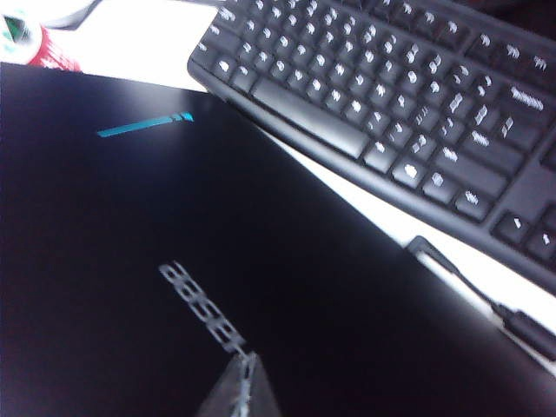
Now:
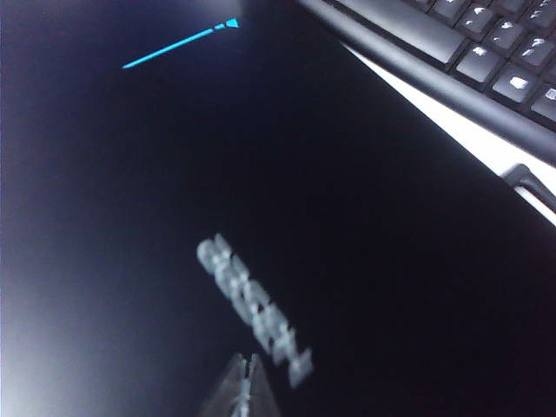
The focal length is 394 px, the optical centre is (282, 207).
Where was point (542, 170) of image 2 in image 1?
[436, 237]
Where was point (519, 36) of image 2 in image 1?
[410, 137]
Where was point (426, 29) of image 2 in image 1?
[340, 130]
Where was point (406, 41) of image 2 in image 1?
[325, 139]
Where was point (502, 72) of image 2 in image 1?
[398, 162]
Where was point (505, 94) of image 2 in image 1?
[402, 179]
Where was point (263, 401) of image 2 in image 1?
on the gripper
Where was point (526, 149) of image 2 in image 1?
[423, 222]
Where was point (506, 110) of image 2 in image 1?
[404, 192]
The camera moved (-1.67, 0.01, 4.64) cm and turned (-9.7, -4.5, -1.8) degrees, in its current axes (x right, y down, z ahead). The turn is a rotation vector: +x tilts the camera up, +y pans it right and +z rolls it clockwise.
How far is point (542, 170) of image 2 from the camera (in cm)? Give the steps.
Same point in image 1: (436, 237)
Lens distortion: small
With the camera's turn undone = (436, 237) rotated by (9.7, 4.5, 1.8) degrees = (473, 175)
Parallax in x = 473 − 542 = -69 px
Pixels from centre = 473 − 282 = 191 px
Depth = (focal length × move right − pixels from centre × move ahead) ÷ parallax = (394 × (-1.67) − 191 × 4.64) ÷ (-69) = (-657.98 − 886.24) ÷ (-69) = -1544.22 ÷ (-69) = 22.4 cm
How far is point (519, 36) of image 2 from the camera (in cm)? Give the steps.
Same point in image 1: (410, 137)
Lens distortion: small
With the camera's turn undone = (410, 137) rotated by (9.7, 4.5, 1.8) degrees = (456, 67)
Parallax in x = 456 − 519 = -63 px
Pixels from centre = 456 − 282 = 174 px
Depth = (focal length × move right − pixels from centre × move ahead) ÷ parallax = (394 × (-1.67) − 174 × 4.64) ÷ (-63) = (-657.98 − 807.36) ÷ (-63) = -1465.34 ÷ (-63) = 23.3 cm
